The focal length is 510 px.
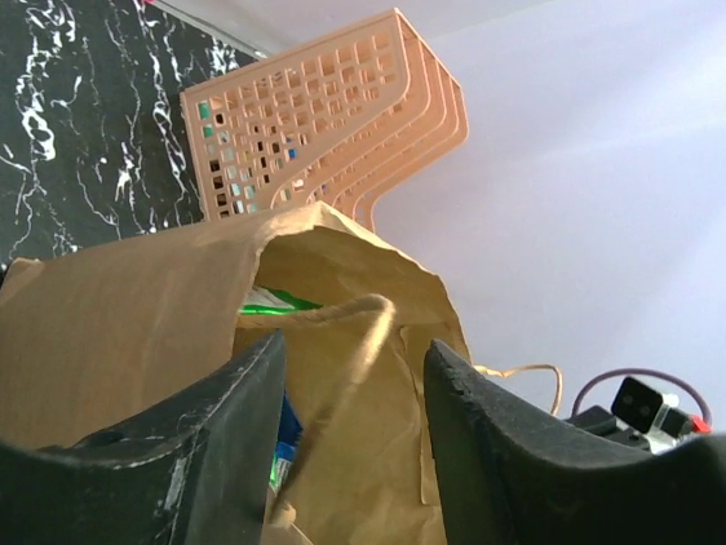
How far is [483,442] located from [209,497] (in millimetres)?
43

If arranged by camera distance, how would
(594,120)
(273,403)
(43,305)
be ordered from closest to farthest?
(273,403) < (43,305) < (594,120)

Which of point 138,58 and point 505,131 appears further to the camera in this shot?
point 505,131

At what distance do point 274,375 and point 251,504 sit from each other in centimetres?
3.5

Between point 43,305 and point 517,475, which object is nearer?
point 517,475

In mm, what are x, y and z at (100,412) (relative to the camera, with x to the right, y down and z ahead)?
(-125, 66, 236)

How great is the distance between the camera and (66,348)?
0.268 m

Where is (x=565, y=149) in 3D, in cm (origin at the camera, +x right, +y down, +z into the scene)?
(32.4, -19.7, 81.3)

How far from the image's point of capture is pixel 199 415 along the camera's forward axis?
3.30 inches

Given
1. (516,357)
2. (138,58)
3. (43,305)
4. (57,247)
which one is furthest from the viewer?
(516,357)

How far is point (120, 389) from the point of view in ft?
0.748

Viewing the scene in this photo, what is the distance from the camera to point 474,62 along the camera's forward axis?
85.1 cm

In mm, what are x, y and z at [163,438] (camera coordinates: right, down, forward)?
(-29, 24, 71)

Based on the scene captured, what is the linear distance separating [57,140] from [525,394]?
0.766 metres

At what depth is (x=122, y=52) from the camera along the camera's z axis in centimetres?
52.2

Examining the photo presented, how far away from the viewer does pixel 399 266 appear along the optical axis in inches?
11.80

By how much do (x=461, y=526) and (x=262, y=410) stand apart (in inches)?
1.99

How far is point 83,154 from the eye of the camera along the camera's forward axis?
1.497ft

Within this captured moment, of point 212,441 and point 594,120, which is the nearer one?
point 212,441

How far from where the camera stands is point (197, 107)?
59.2 centimetres

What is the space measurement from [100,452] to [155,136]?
547mm

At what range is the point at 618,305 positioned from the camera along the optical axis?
0.800 meters

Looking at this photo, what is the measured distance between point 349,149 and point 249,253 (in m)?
0.428
